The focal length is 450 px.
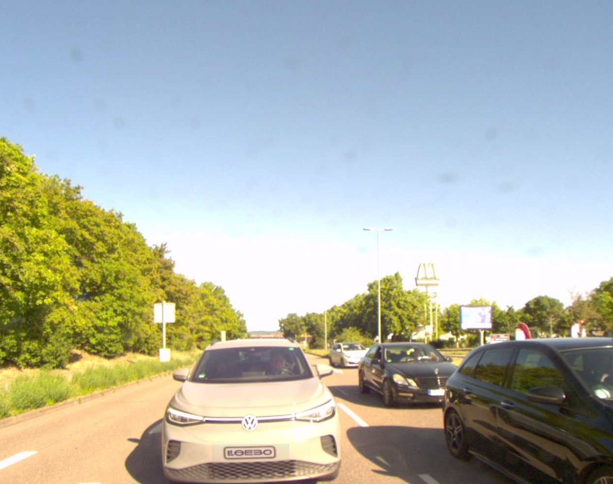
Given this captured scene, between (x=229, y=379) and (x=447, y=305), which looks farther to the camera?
(x=447, y=305)

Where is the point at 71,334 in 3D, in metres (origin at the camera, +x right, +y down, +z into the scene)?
(-11.53, 4.34, 20.38)

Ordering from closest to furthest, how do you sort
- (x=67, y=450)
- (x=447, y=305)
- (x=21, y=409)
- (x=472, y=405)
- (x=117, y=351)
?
(x=472, y=405) → (x=67, y=450) → (x=21, y=409) → (x=117, y=351) → (x=447, y=305)

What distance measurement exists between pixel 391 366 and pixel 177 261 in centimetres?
3933

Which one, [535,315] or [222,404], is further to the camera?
[535,315]

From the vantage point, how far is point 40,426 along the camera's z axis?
28.9ft

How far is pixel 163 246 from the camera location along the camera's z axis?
45.4 meters

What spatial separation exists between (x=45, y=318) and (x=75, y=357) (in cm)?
700

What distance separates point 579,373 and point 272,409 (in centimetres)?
277

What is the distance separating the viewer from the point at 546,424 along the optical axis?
11.6ft

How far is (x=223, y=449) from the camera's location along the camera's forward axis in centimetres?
374

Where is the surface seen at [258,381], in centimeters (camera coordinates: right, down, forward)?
(-58, 162, 501)

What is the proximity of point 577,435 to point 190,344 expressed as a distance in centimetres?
5776

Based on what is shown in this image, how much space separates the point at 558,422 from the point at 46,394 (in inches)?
427

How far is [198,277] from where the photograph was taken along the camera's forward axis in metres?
78.4

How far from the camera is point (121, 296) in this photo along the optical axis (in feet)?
92.8

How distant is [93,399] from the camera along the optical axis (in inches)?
491

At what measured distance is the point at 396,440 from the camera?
699 centimetres

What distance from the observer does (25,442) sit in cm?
720

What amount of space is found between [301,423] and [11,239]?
13.9 meters

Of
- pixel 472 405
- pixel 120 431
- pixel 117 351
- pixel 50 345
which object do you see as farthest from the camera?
pixel 117 351

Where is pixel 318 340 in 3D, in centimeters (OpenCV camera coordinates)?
(172, 1523, 6854)

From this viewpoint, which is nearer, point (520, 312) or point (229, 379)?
point (229, 379)
